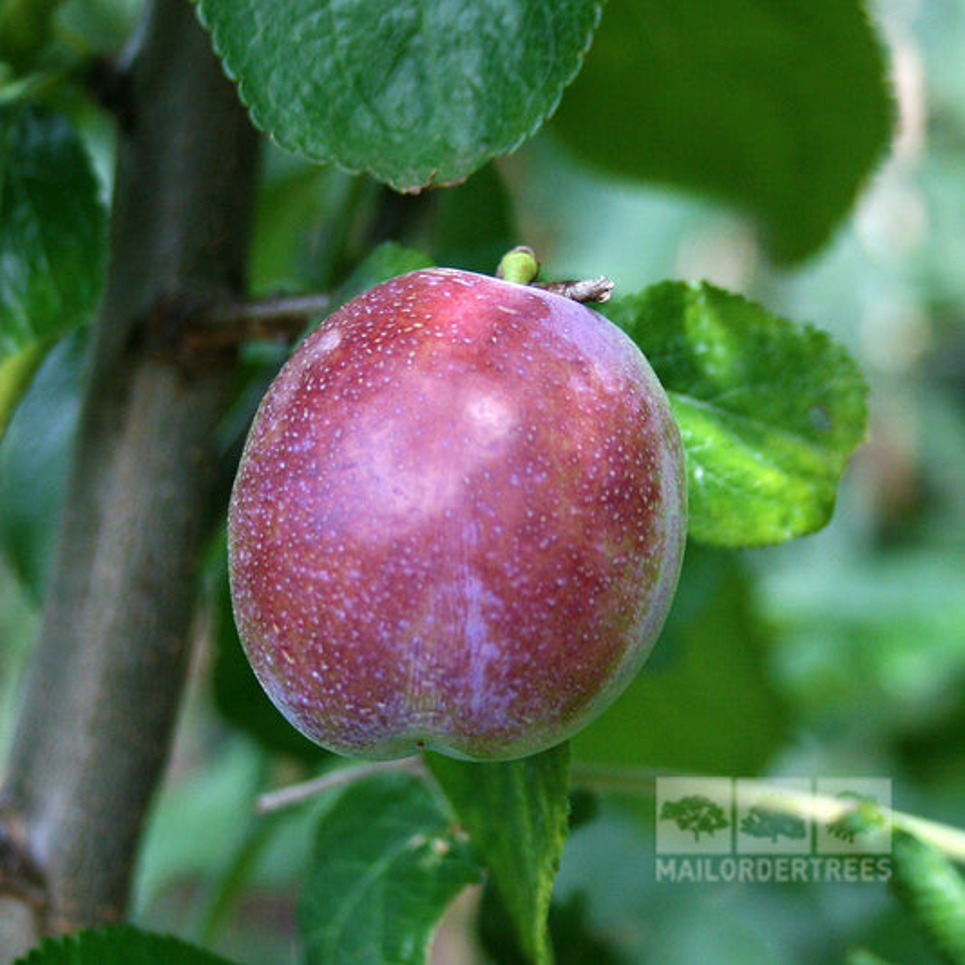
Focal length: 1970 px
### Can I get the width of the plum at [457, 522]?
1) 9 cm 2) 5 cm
2

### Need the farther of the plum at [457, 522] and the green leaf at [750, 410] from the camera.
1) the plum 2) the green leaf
2

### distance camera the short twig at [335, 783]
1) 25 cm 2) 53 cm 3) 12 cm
1

